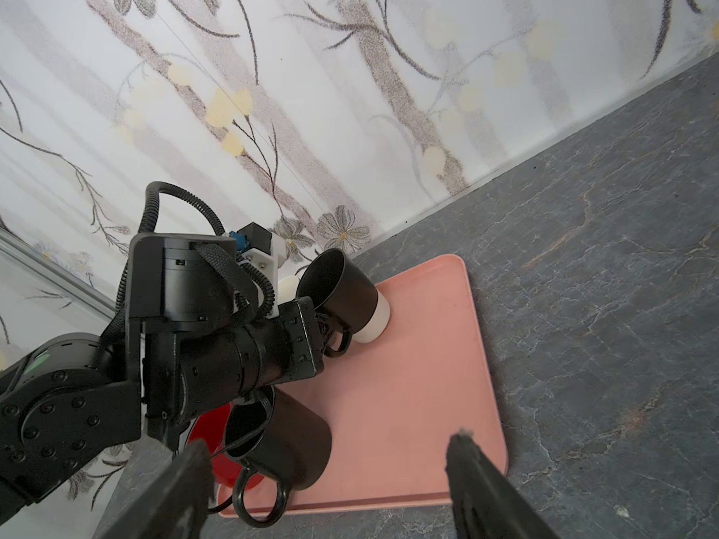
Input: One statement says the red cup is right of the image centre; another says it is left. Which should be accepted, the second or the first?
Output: The second
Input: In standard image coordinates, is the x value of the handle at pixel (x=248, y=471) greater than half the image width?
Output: No
